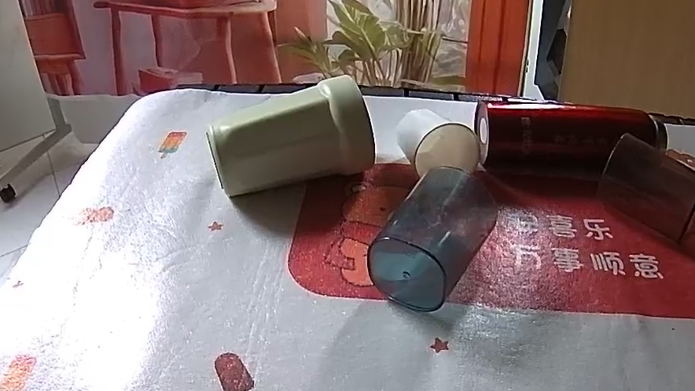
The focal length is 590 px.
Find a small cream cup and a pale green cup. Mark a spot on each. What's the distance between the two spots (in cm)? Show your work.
Small cream cup: pixel (438, 140), depth ~ 47.6 cm
Pale green cup: pixel (293, 143), depth ~ 47.5 cm
Offset across the image ~ 12.1 cm
Depth offset = 47.6 - 47.5 = 0.1 cm
Distance = sqrt(offset across the image**2 + depth offset**2) = sqrt(12.1**2 + 0.1**2) = 12.1 cm
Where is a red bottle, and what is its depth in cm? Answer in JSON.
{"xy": [568, 130], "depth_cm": 49.1}
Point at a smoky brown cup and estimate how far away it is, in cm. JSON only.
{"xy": [652, 193], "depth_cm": 42.9}
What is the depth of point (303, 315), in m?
0.411
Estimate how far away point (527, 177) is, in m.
0.519
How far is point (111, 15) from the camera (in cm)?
118.8
